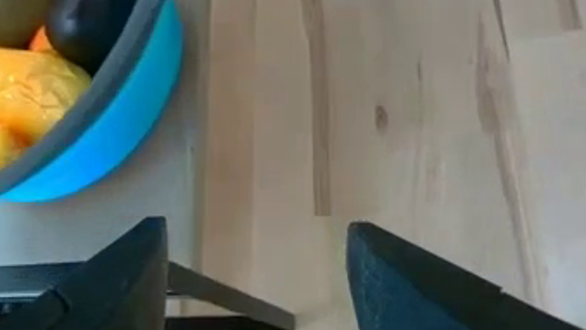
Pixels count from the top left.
The camera depth at the surface at (14, 35) is 26 cm.
The image puts the surface at (308, 242) at a depth of 38 cm.
The camera depth at the surface at (427, 327) is 8 cm.
The range from the camera to the surface at (405, 254) is 9 cm.
For the surface at (436, 40) versus the surface at (541, 227), the deeper object is the surface at (436, 40).
The surface at (427, 327) and the surface at (14, 35) sit about 25 cm from each other.
Relative to the camera, the surface at (329, 106) sits at a depth of 41 cm.
